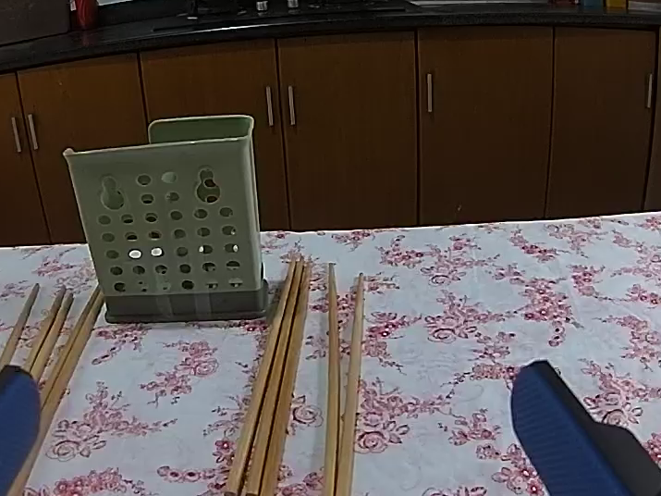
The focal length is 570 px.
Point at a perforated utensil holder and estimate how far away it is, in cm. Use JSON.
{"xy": [170, 221], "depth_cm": 39.8}
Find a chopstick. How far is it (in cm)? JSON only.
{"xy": [355, 342], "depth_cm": 38.4}
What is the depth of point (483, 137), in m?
1.548
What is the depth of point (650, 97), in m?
1.468
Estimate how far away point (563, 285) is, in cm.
43.1
